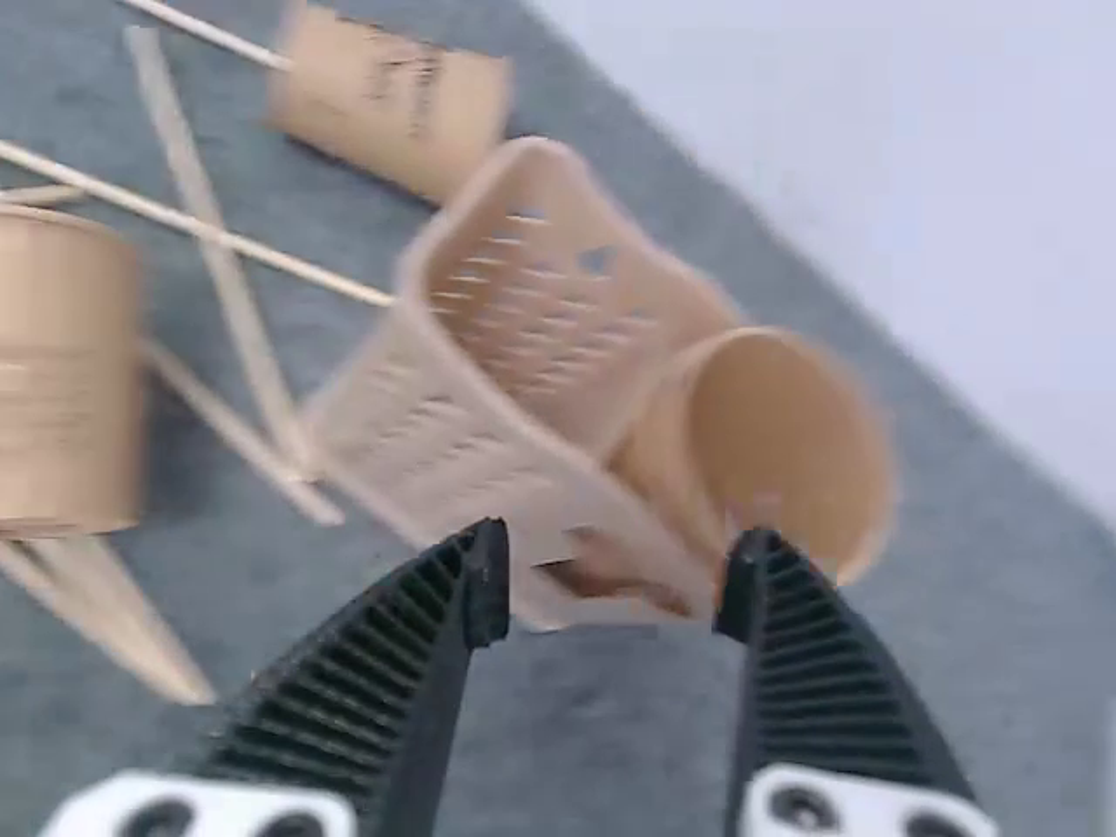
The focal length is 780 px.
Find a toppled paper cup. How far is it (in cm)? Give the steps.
Pixel: (389, 103)
Edge pixels: (368, 170), (406, 39)
Size in pixels = sqrt((406 - 368)**2 + (170 - 39)**2) = 136 px
True size ~ 5.6 cm
Depth = focal length * true size / size in pixels = 780 * 5.6 / 136 = 32.1 cm
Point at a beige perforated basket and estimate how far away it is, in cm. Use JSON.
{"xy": [513, 361], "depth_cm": 30.0}
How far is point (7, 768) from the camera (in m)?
0.25
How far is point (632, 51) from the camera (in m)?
0.44
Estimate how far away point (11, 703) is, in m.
0.26
